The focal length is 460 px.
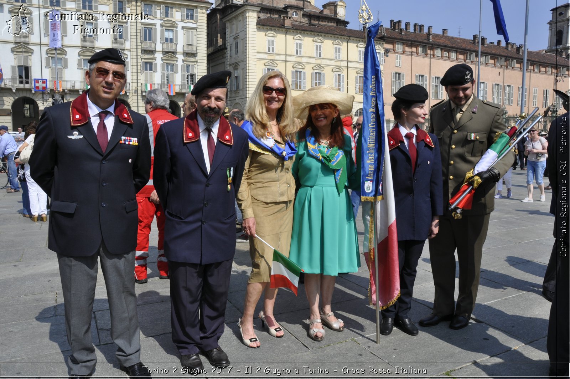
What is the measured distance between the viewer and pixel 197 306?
344 cm

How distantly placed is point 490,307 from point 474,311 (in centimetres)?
22

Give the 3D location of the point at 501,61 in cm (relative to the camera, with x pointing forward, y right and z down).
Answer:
(5956, 2774, -1637)

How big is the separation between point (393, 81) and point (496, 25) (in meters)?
48.1

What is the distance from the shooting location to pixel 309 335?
388cm

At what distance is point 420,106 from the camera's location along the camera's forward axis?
3.92 metres

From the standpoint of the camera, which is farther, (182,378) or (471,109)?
(471,109)

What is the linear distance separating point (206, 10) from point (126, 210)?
162 ft

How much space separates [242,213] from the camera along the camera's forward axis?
12.1 feet

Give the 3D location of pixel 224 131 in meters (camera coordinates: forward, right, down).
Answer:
(3.47, -0.45, -0.44)

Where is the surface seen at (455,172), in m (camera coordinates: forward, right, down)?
(4.05, 1.49, -0.15)

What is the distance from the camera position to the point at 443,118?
4.18 meters

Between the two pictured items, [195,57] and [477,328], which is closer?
[477,328]

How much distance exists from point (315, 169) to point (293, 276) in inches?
35.6

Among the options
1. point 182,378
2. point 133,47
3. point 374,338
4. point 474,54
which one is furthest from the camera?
point 474,54

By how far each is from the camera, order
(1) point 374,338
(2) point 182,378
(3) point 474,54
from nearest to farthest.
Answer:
(2) point 182,378 < (1) point 374,338 < (3) point 474,54

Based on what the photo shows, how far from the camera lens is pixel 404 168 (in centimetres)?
395

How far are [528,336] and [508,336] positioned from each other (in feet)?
0.52

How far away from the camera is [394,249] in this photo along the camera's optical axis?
151 inches

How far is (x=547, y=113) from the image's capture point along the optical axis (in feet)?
12.3

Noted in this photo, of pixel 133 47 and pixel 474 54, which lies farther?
pixel 474 54

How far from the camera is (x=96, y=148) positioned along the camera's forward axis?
303 cm

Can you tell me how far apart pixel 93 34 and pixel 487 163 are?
46.5m
